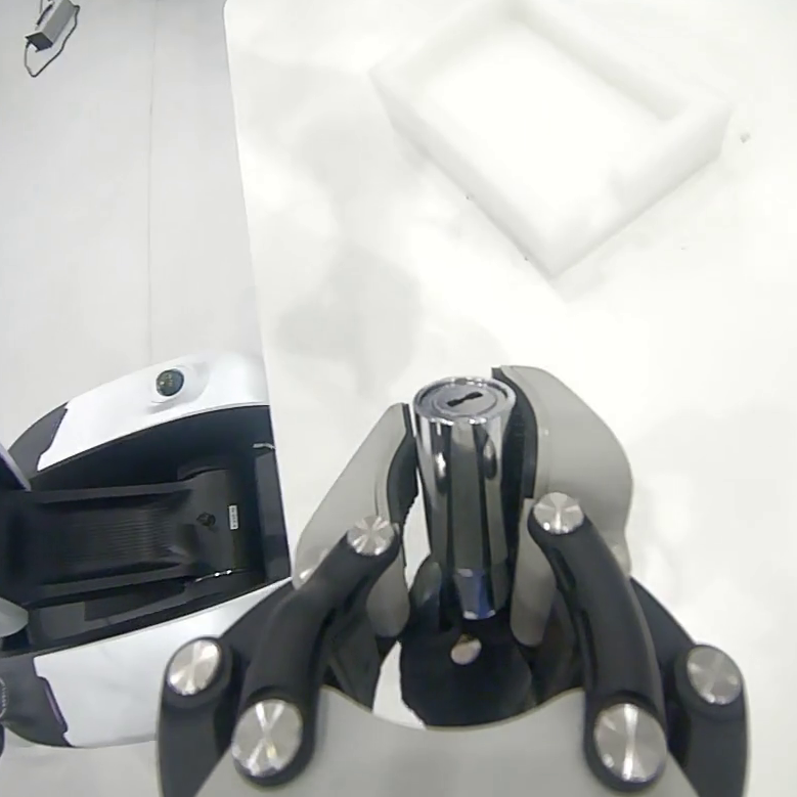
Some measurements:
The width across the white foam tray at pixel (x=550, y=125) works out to 16.9 centimeters.
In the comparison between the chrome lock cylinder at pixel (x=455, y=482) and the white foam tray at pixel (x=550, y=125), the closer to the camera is the chrome lock cylinder.
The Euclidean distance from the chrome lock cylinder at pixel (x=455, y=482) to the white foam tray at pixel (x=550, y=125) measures 37.8 centimeters.
